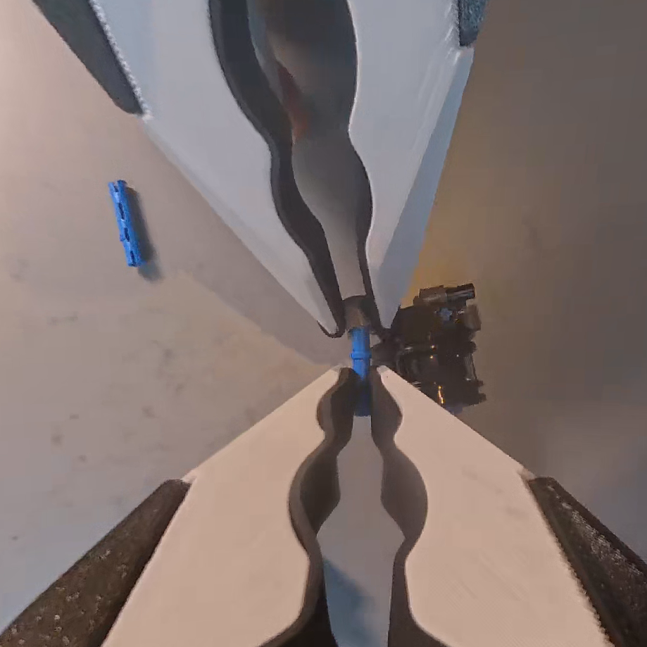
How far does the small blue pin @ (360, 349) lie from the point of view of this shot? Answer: 147 mm.
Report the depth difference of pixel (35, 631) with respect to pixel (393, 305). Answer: -76 mm.
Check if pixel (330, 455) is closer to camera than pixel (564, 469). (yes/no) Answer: Yes.
